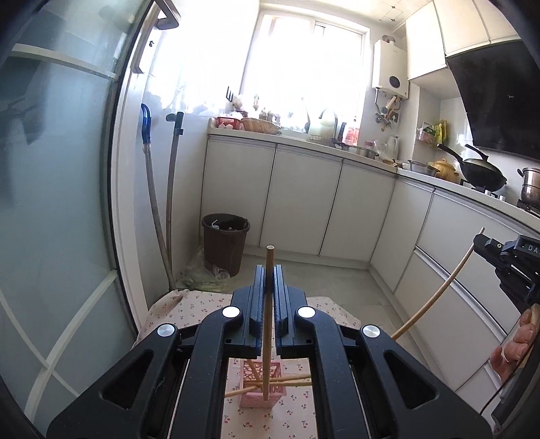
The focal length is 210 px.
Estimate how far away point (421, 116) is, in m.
1.21
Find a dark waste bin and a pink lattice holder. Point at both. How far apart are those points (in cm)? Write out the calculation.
Dark waste bin: at (223, 242), depth ≈ 101.9 cm
Pink lattice holder: at (250, 396), depth ≈ 25.3 cm
Difference across the image ≈ 26.8 cm
Depth difference = 101.9 - 25.3 = 76.6 cm
Distance = √(difference across the image² + depth difference²) = √(26.8² + 76.6²) = 81.2 cm
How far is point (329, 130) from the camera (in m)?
1.47
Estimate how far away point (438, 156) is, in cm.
122.9
